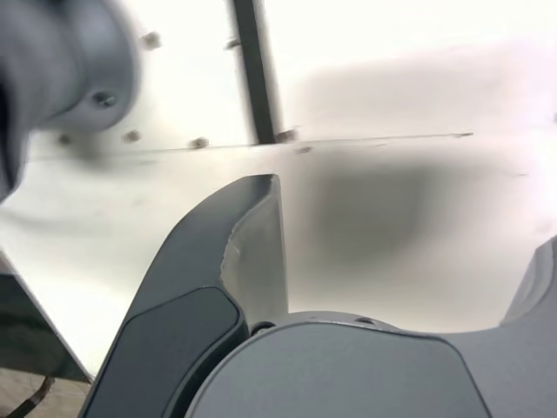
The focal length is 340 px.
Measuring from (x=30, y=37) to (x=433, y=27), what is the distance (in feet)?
0.693

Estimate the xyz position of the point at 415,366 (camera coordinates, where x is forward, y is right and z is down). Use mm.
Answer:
(53, 22, 25)

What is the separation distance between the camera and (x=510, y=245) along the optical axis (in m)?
0.251

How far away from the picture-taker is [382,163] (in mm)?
231

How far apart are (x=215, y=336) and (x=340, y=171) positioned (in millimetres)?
190

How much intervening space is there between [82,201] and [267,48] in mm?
205

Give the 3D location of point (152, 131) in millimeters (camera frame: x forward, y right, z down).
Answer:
(244, -89, -56)

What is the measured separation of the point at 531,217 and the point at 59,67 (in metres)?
0.315

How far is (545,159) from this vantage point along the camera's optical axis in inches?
8.40

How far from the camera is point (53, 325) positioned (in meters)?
0.404

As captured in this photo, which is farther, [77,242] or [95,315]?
[95,315]

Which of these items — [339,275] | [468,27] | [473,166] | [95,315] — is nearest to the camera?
[468,27]

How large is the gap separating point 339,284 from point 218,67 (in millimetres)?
199

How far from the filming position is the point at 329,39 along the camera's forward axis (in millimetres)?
195

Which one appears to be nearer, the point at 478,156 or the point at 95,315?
the point at 478,156

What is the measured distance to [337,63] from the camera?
201mm

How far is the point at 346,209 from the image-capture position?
0.836 ft

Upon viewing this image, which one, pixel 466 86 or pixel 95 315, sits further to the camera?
pixel 95 315

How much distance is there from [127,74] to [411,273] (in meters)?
0.257

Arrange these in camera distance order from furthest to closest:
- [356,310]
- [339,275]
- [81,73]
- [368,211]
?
1. [356,310]
2. [339,275]
3. [368,211]
4. [81,73]

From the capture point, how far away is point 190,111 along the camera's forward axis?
0.231 metres

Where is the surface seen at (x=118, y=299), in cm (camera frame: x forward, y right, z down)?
(35.6, -16.6, 9.4)

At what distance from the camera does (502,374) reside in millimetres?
51
